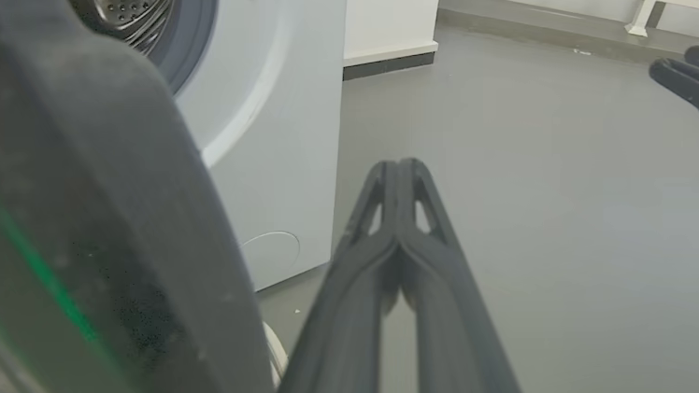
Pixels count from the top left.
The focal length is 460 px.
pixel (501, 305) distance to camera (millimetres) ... 741
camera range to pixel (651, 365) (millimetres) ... 663
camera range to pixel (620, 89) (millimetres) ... 1366
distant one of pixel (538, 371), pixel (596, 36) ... pixel (596, 36)
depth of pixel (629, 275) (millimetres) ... 791
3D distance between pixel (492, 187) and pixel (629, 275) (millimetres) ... 313
